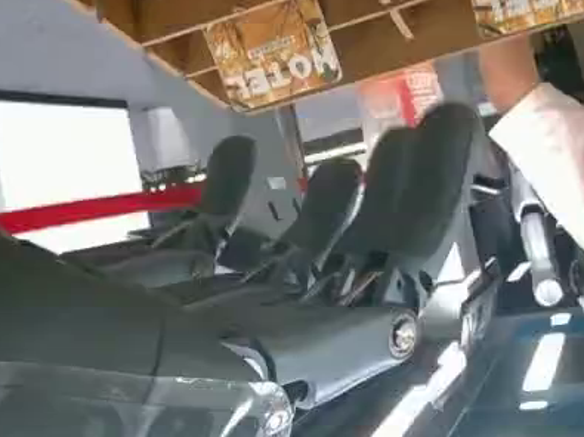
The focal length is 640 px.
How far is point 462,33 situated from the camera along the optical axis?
258 mm

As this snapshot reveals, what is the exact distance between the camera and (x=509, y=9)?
8.99 inches

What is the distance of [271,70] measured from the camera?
0.273 metres

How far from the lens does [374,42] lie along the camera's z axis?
27.5cm

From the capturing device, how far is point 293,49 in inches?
10.48
